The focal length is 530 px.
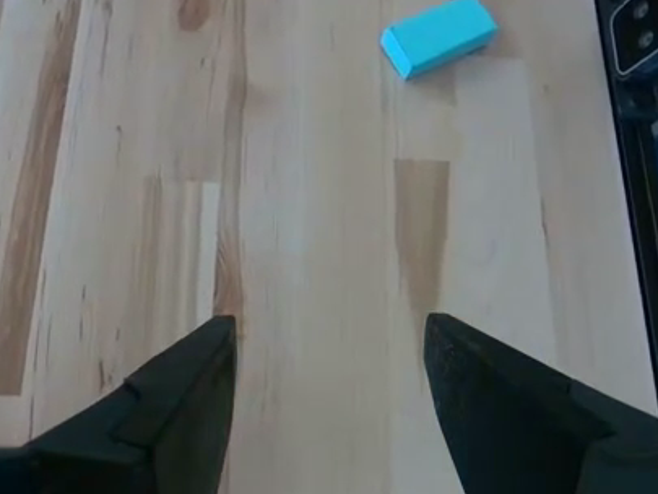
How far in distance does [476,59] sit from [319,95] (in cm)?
10.0

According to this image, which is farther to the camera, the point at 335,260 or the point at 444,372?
the point at 335,260

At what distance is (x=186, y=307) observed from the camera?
0.854 ft

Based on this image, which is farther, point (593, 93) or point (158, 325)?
point (593, 93)

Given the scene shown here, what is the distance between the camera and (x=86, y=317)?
0.252 metres

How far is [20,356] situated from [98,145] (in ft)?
0.381

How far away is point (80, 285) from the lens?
0.256 meters

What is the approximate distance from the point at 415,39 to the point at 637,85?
132mm

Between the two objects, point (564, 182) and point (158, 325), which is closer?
point (158, 325)

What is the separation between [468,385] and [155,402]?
4.9 centimetres

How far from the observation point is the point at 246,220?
27.7cm

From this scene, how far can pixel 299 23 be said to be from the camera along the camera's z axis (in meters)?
0.314

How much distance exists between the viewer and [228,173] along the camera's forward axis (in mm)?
283

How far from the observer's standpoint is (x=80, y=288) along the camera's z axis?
0.838 feet

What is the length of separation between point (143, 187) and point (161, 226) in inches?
0.95

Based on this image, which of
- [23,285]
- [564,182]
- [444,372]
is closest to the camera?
[444,372]

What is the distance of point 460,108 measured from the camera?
1.027ft

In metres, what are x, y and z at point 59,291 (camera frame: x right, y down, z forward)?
(-0.135, 0.022, 0.254)

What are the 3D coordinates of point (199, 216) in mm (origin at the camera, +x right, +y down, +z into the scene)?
(-69, -16, 274)

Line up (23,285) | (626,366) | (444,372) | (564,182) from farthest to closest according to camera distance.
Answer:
(564,182) > (626,366) > (23,285) > (444,372)

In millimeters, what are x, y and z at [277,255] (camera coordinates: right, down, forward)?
(-28, 5, 274)

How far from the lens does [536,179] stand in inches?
12.08

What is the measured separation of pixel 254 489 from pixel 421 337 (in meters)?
0.111
